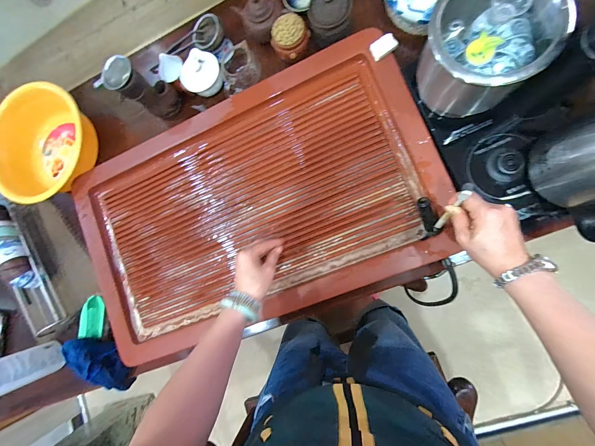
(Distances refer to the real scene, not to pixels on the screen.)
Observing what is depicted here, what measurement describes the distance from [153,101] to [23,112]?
13.66 inches

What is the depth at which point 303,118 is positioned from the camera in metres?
0.572

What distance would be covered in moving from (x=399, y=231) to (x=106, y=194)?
2.195 feet

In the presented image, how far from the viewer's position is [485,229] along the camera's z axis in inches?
13.81

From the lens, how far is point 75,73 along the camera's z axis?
1.231m

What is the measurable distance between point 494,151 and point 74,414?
1.998 metres

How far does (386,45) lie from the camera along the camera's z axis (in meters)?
0.515

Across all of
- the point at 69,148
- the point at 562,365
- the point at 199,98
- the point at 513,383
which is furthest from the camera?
the point at 513,383

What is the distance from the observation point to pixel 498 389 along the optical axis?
1.134 m

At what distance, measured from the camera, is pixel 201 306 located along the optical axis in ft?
1.917

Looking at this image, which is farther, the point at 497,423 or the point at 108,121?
the point at 497,423

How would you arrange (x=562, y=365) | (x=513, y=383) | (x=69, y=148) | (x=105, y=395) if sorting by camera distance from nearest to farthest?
(x=562, y=365)
(x=69, y=148)
(x=513, y=383)
(x=105, y=395)

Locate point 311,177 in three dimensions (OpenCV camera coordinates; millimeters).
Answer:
(28, -95, 566)

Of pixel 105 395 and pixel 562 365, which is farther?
pixel 105 395

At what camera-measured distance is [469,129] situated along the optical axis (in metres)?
0.495

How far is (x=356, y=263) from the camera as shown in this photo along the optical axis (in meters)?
0.533

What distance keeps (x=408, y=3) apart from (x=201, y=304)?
0.730m

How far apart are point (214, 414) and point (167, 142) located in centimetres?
53.9

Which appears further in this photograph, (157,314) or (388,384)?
(157,314)

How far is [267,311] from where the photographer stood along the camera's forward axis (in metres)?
0.547

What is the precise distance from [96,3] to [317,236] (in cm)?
132.2

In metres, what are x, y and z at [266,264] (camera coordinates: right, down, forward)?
(-0.052, 0.070, 0.457)

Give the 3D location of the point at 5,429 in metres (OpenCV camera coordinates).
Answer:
(-1.260, 0.892, 1.163)
